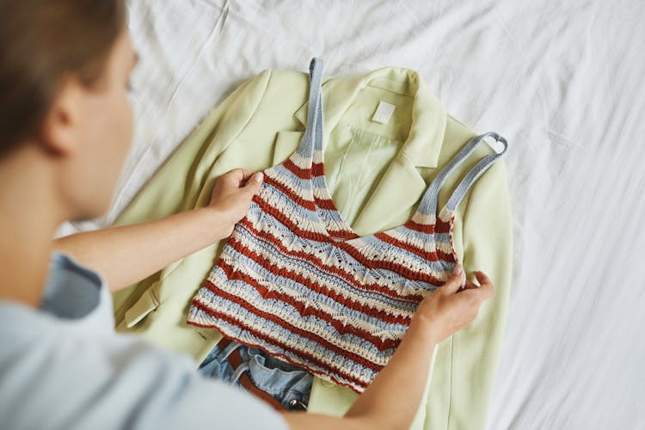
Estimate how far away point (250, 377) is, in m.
1.11
